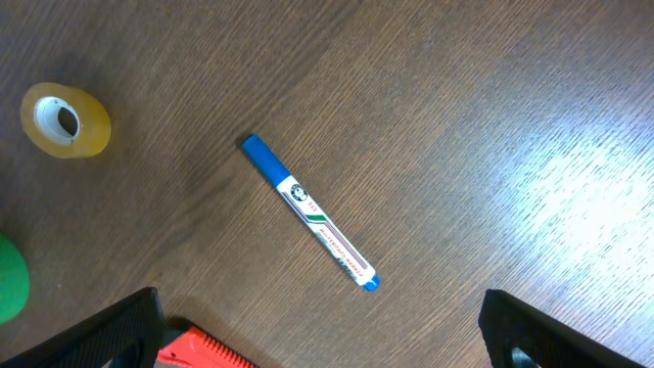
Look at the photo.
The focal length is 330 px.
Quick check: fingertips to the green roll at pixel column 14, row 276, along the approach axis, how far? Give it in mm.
139 millimeters

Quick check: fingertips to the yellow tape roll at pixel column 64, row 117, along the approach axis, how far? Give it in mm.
181 millimeters

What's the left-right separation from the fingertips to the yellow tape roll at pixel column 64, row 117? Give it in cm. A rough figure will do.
20 centimeters to the left

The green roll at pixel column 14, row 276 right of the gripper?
no

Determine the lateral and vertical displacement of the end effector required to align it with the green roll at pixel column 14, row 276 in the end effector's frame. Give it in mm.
254 millimeters to the left; 110 millimeters down

